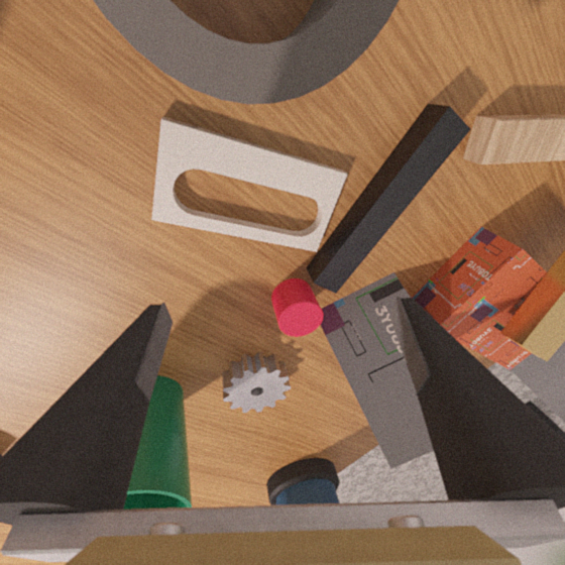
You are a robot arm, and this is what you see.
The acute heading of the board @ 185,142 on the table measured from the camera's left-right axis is 17°.
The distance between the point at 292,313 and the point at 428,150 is 12 centimetres.
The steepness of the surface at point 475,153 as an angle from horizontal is 90°.
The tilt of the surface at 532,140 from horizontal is 0°.
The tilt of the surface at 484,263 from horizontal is 90°.
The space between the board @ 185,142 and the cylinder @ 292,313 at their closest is 3 centimetres.
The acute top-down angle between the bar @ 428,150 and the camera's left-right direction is 56°.
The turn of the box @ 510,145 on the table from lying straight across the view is 0°.
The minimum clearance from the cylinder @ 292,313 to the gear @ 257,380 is 4 centimetres.
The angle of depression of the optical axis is 54°.
